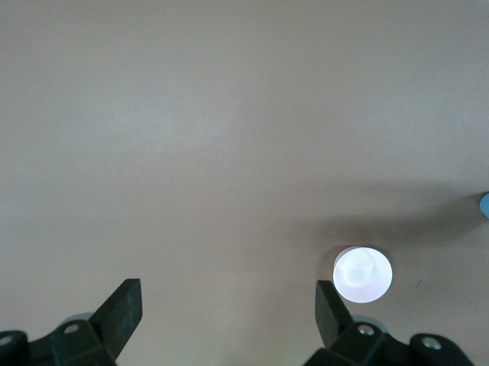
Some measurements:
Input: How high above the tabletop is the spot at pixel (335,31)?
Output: 0.0 inches.
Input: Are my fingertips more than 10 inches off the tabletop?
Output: Yes.
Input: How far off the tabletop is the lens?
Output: 24.8 inches.
